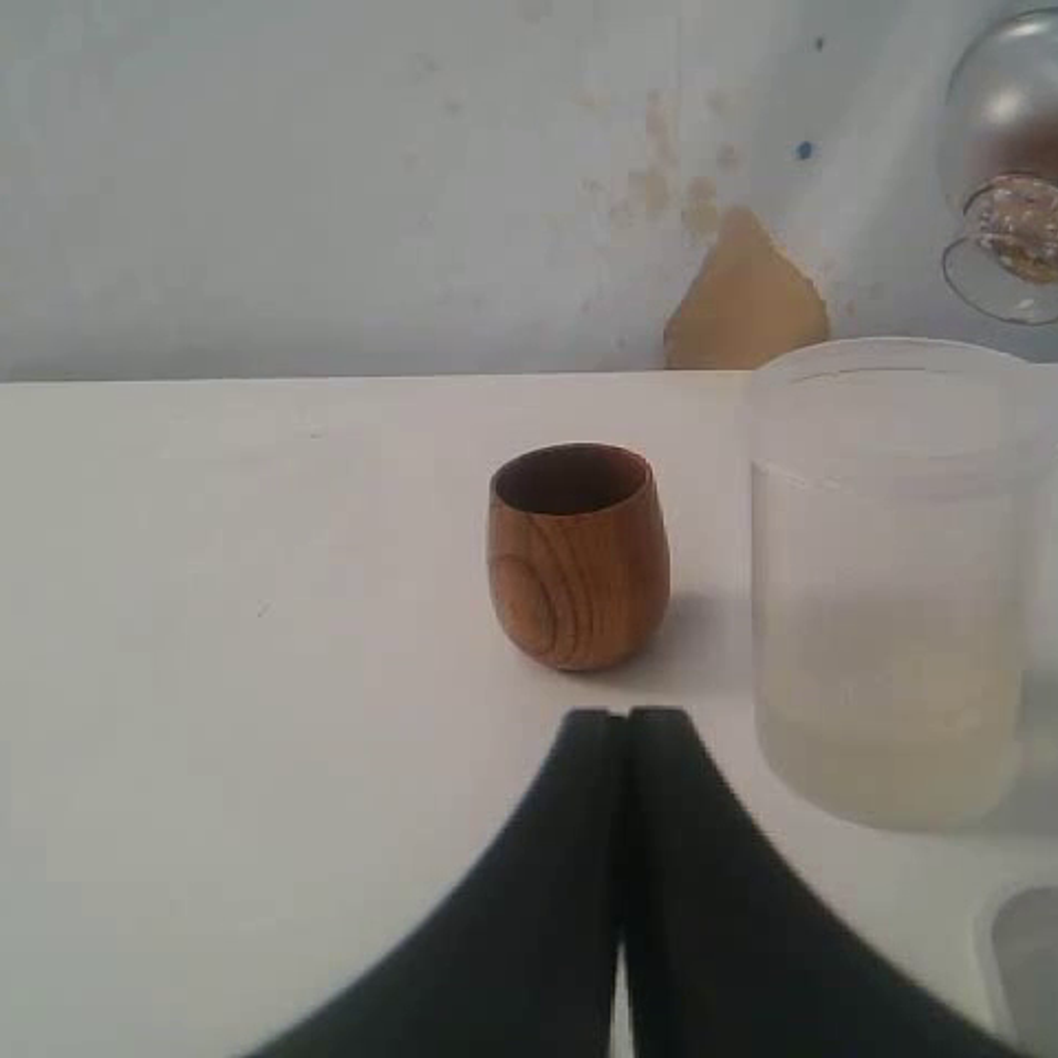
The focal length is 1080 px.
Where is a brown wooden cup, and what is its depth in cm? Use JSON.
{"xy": [578, 554], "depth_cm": 40.2}
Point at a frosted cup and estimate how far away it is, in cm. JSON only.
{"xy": [898, 585], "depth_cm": 31.8}
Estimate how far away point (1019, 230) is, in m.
0.275
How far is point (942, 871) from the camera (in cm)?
35.2
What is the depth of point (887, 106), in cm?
63.2
